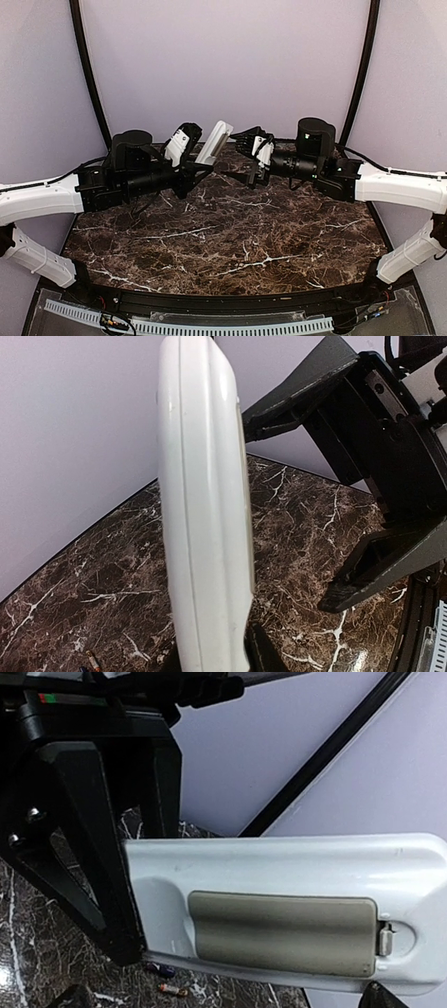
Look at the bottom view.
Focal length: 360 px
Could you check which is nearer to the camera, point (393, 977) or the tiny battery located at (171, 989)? point (393, 977)
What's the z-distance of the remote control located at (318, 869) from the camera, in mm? 93
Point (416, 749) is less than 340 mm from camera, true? no
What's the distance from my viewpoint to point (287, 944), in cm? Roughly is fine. 10
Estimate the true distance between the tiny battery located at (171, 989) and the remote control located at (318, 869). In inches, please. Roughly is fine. 17
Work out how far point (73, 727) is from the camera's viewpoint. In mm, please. 107
